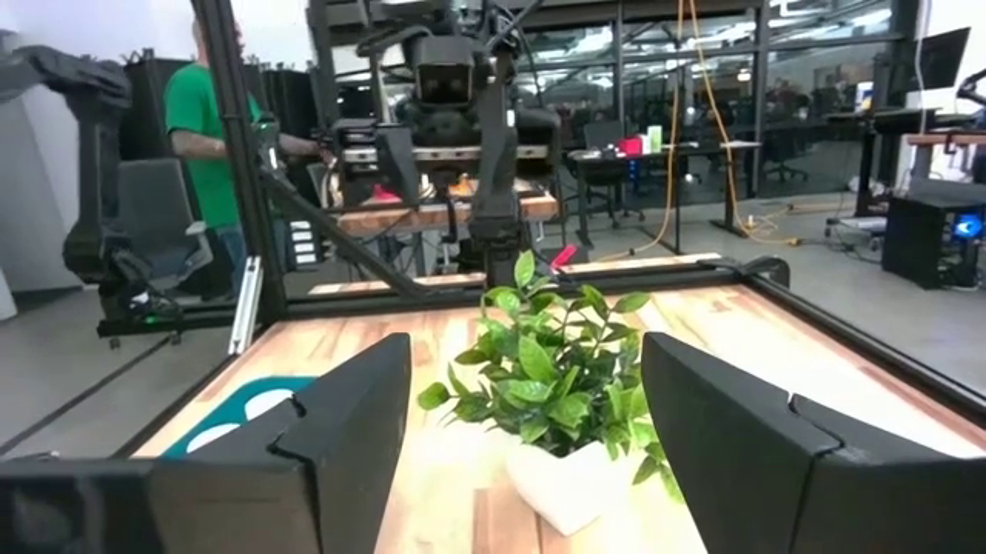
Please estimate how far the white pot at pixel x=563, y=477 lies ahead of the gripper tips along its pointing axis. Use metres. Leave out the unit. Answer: 0.159
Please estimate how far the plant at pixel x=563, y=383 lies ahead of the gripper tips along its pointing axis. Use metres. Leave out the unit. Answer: 0.165
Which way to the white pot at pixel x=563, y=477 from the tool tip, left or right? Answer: right
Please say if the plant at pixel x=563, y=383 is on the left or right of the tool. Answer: right
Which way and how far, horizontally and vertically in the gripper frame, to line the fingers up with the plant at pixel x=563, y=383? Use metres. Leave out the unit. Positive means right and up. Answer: [0.033, -0.111]
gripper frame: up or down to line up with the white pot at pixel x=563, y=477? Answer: down
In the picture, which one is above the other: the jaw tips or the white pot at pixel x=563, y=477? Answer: the jaw tips
